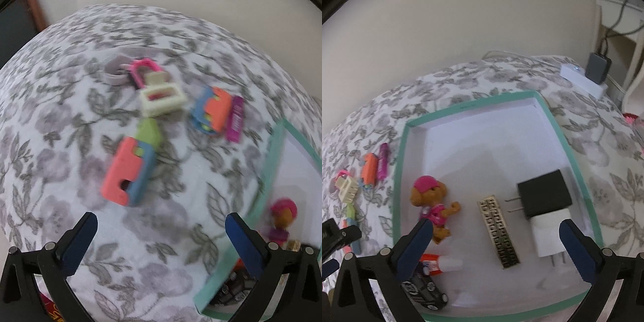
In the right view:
how far is it the black toy car @ (425,292) to the black charger @ (544,196)
A. 16.1 centimeters
B. 3.6 centimeters
C. 7.6 centimeters
A
Give your best guess for how wide the gold patterned bar @ (498,232) is.
1.9 centimeters
Report the point-to-point distance between the gold patterned bar @ (498,232) and the toy dog @ (433,198).
A. 71.3 centimeters
B. 34.4 centimeters
C. 16.6 centimeters
D. 8.0 centimeters
D
